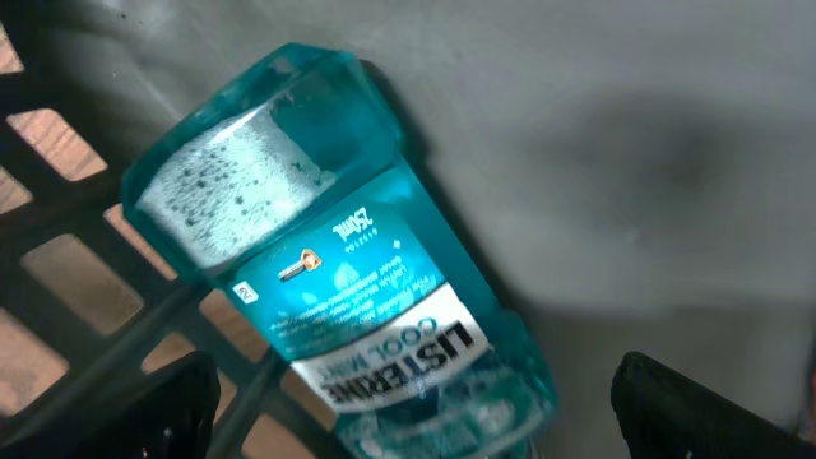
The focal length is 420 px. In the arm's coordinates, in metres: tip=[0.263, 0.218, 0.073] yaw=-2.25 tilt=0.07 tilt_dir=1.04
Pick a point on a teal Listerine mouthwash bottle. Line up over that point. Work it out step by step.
Teal Listerine mouthwash bottle: pixel (346, 273)
Where the gripper would land: (414, 310)
Gap right in the picture ≈ -0.019 m
Gap up in the picture ≈ 0.011 m
Picture right, in the arm's axes = (cos(yaw), sin(yaw)) = (cos(-2.25), sin(-2.25)) = (-0.628, -0.778)
Picture up, in the arm's axes = (-sin(yaw), cos(yaw)) = (0.778, -0.628)
Move = gap right × picture right + gap up × picture up = -0.019 × (-0.628, -0.778) + 0.011 × (0.778, -0.628) = (0.020, 0.008) m
Target = tip + move = (0.263, 0.218) + (0.020, 0.008) = (0.283, 0.226) m
Length of the move = √(0.020² + 0.008²) = 0.022 m
Lined up already (within 0.02 m)? 0.022 ≥ 0.02, so no
